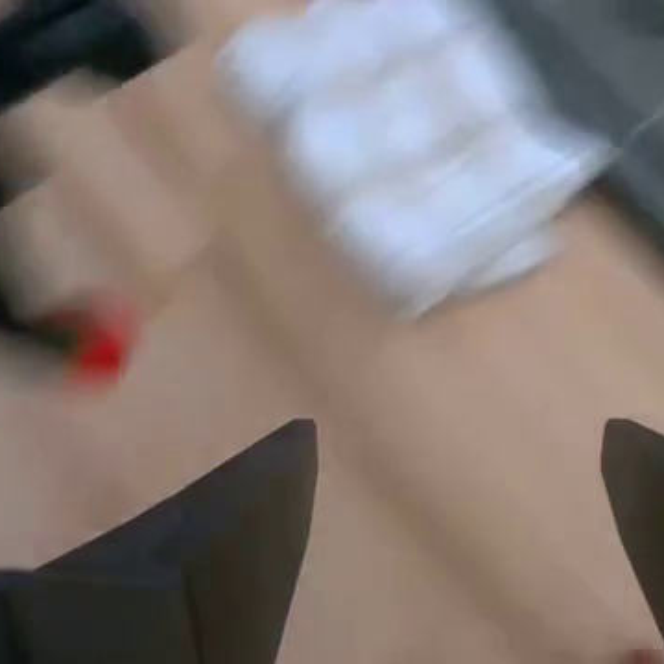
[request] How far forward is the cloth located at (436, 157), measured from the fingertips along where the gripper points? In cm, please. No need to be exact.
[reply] 35 centimetres.
